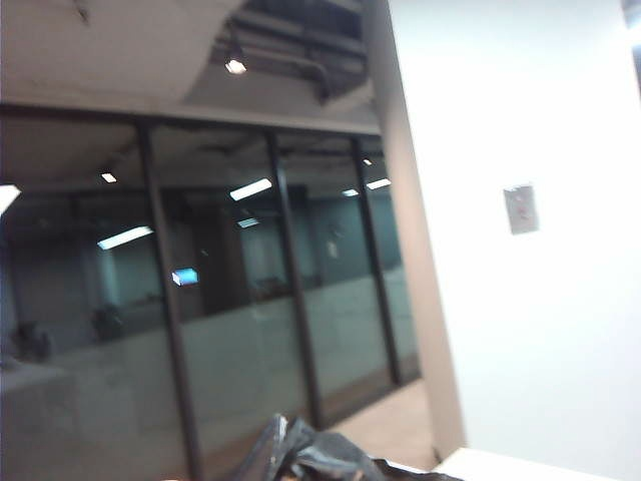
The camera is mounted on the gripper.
1. Is the surface at (592, 227) less than 1 meter from the camera? Yes or no?
no
2. Which object lies further away from the lens, the surface at (96, 288) or the surface at (524, 408)? Use a full sentence.
Given the surface at (96, 288) and the surface at (524, 408), the farther one from the lens is the surface at (96, 288).
3. Could you estimate how far the surface at (164, 284) is from the camera? [m] Use a full sentence.
The distance between the lens and the surface at (164, 284) is 3.03 meters.
4. Please tell me the depth of the surface at (485, 359) as seen from the camera. [m] Use a full sentence.
The range from the camera to the surface at (485, 359) is 2.02 meters.
5. Does the surface at (327, 329) lie beyond 5 meters of the camera? Yes or no?
no
6. Are the camera and the surface at (195, 404) separated by more than 2 meters? Yes or no?
yes
